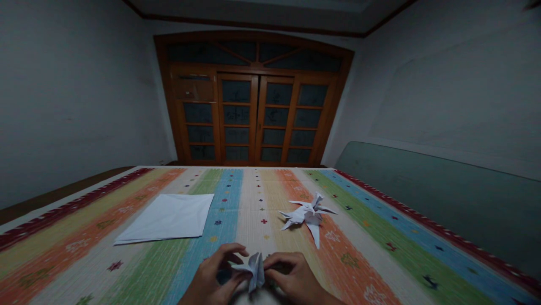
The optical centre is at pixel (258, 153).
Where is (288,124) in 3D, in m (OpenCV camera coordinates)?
(0.498, -0.642, 2.202)

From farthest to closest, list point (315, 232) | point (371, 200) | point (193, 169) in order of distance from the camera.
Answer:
point (193, 169) > point (371, 200) > point (315, 232)

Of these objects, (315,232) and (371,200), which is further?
(371,200)

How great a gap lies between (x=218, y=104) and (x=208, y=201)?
1.959m

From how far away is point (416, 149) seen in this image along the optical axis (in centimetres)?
115.3

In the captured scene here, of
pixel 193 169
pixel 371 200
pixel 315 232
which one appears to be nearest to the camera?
pixel 315 232

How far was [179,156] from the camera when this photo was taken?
94.69 inches

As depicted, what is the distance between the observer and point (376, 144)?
154.8cm

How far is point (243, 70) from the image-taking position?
5.728 feet

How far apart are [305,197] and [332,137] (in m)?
2.109

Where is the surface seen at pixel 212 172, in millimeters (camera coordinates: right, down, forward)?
(-282, 157, 796)

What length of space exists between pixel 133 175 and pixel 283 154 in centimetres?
212.6

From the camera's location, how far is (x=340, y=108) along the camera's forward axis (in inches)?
80.30

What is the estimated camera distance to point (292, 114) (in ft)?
6.838

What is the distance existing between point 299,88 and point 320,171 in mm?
1773

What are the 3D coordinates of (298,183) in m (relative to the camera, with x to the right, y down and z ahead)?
(0.214, 0.219, 0.712)

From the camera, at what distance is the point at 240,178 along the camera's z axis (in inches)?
29.11

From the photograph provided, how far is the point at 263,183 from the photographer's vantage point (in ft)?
2.265

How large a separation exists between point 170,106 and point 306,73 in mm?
2105

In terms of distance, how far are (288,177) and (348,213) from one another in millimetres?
345

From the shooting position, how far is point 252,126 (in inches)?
83.83

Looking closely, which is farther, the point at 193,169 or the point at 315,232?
the point at 193,169
